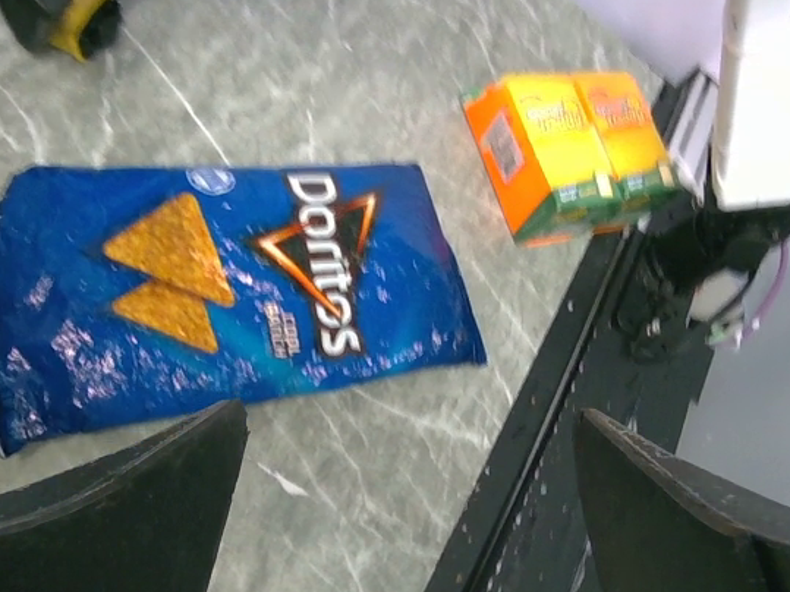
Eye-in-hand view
Operator: In this image, is the blue chip bag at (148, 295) less than 17 centimeters from the tips of the fingers?
1. No 2. Yes
Robot: 1.
